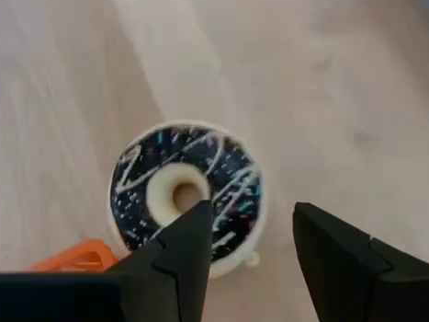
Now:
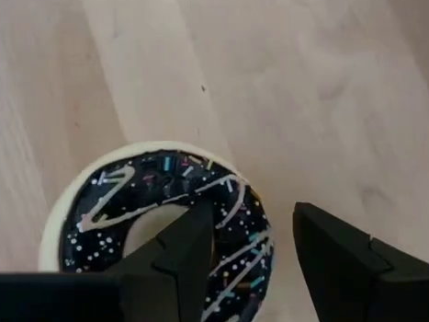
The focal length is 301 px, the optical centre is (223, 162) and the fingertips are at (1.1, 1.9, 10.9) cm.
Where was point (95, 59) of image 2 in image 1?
[135, 61]
